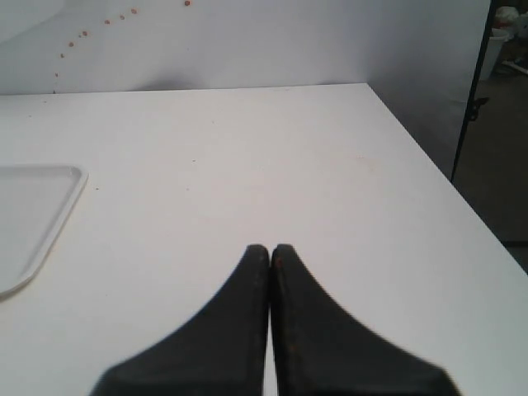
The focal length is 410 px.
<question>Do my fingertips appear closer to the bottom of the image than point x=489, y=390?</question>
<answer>no</answer>
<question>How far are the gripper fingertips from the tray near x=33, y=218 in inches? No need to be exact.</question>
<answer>15</answer>
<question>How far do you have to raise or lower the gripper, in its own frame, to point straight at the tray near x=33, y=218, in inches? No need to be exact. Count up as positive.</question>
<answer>-4</answer>
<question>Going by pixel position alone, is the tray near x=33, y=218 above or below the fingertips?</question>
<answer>above</answer>
